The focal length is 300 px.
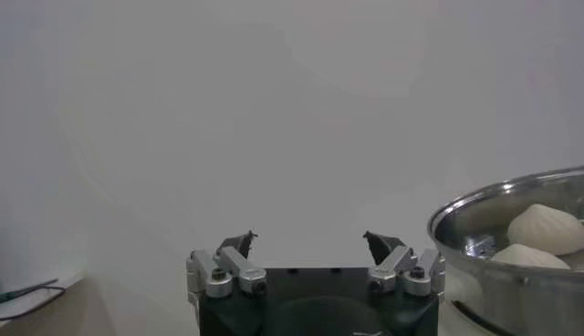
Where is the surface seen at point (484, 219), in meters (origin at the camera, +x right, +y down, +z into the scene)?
(0.272, 0.071, 0.422)

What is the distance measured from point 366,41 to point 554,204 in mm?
391

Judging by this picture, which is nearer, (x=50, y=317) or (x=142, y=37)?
(x=142, y=37)

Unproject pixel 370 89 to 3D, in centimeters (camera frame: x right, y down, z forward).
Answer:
(14.6, -15.1, 57.1)

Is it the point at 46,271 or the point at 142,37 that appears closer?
the point at 142,37

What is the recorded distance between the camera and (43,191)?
0.599 metres

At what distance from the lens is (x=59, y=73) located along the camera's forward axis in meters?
0.570

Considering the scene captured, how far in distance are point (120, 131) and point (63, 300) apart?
38.4 cm

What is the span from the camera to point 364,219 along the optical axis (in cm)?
61.1

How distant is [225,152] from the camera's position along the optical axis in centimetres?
59.1

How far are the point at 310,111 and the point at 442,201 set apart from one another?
32.1 centimetres

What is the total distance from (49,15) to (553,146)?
998 mm

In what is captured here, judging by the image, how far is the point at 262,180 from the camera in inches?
23.59

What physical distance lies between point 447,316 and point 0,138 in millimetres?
826

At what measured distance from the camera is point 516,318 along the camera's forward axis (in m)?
0.263

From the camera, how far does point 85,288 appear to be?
2.057 feet

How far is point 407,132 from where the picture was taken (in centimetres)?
58.3

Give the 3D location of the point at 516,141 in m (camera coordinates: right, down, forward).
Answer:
(0.439, -0.055, 0.584)

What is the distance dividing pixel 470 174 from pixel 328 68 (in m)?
0.351

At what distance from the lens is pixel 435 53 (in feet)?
1.840

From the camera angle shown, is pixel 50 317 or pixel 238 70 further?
pixel 50 317
